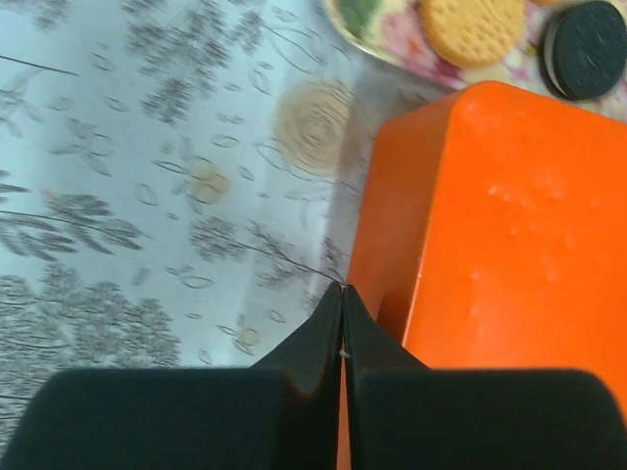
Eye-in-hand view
When you look at this picture and think about how far things are from the camera, which would you say is nearer, the spot at <593, 145> or the spot at <155, 242>? Answer in a sentence.
Answer:
The spot at <593, 145> is nearer the lens.
The spot at <413, 337> from the spot at <1, 399>, distance? Tell me briefly.
Answer:
About 6.0 inches, straight-line.
Please give distance of the spot at <577, 251> from the spot at <584, 195>. Tell me briefly.
Answer:
About 0.7 inches.
how about the spot at <413, 337>, is it farther than 3 inches from the camera
Answer:
yes
